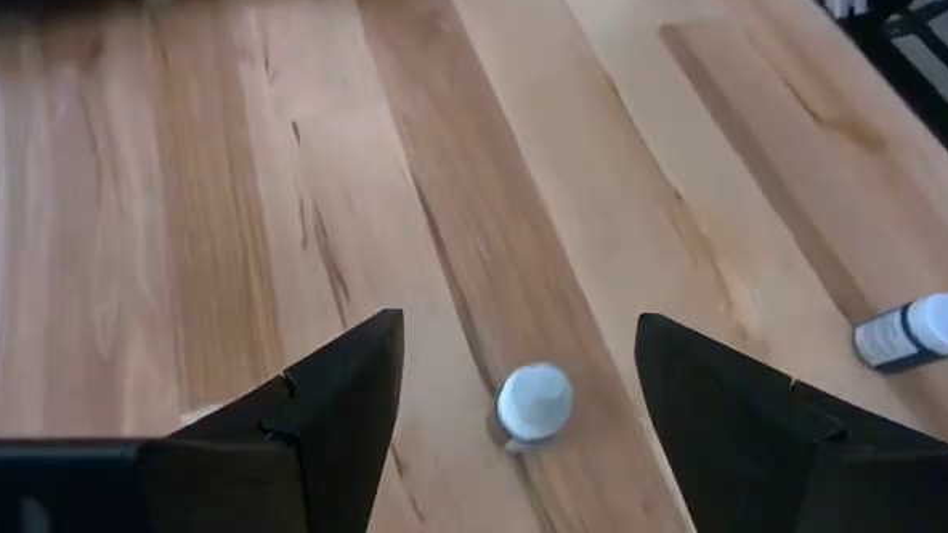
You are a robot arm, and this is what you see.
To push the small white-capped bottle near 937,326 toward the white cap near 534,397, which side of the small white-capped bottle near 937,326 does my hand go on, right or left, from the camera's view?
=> right
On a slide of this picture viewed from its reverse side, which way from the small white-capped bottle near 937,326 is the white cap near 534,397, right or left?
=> right
